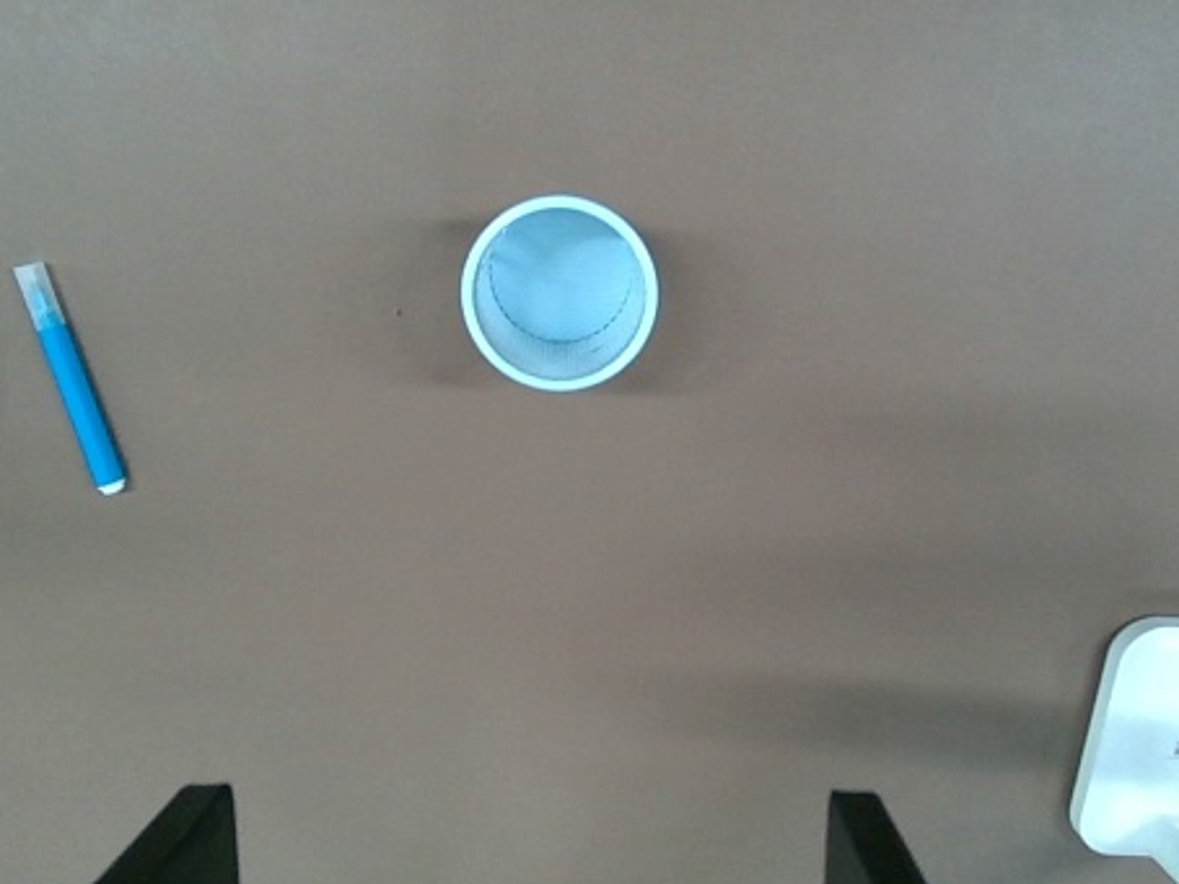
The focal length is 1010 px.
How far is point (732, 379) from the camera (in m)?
0.576
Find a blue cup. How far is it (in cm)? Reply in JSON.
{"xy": [560, 289], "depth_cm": 55.6}
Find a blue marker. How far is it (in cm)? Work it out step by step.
Position in the image: (73, 379)
Edge pixels: (28, 264), (117, 494)
Apparent size = sqrt((117 - 28)^2 + (494 - 264)^2) = 247 px
Actual size ≈ 13.4 cm
Distance = focal length * actual size / apparent size = 1010 * 13.4 / 247 = 54.8 cm
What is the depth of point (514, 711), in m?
0.630
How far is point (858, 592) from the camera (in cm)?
61.6
